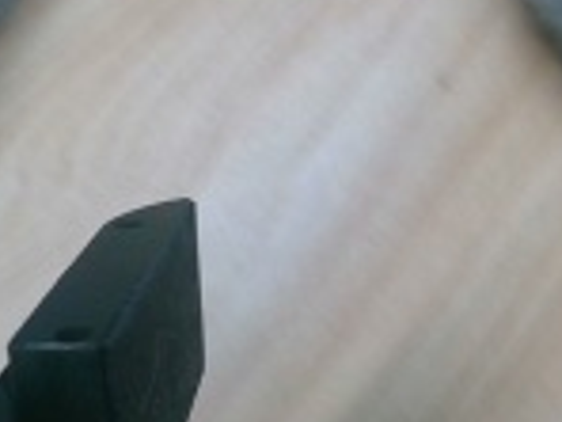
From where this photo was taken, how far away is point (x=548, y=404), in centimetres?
14.0 centimeters

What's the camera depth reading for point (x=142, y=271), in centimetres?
8.9 centimeters

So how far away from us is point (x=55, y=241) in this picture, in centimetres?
15.7 centimeters

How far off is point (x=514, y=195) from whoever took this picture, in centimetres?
16.0 centimeters

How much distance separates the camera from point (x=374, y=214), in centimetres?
15.9 centimeters

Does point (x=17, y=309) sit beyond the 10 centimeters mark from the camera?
Yes

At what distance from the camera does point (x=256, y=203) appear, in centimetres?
16.1 centimeters

